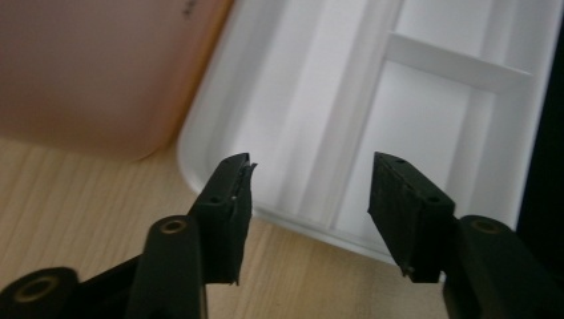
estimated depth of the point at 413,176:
8.1 centimetres
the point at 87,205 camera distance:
16.0 centimetres
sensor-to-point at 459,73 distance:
16.9 centimetres
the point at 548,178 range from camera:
16.3 centimetres
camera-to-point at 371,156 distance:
16.6 centimetres
